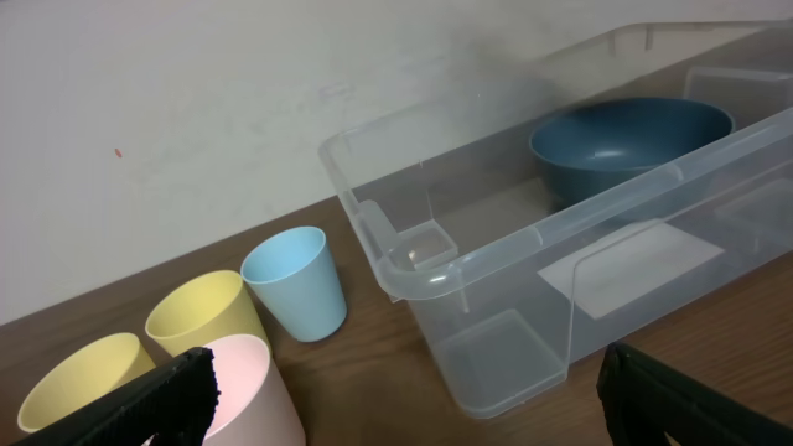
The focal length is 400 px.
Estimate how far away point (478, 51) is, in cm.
58.4
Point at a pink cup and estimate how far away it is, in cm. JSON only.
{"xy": [257, 420], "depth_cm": 21.8}
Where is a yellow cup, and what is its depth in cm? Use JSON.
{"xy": [112, 361], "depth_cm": 30.6}
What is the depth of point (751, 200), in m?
0.24
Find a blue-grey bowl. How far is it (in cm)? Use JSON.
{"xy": [612, 138], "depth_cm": 45.4}
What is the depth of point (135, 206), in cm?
55.4
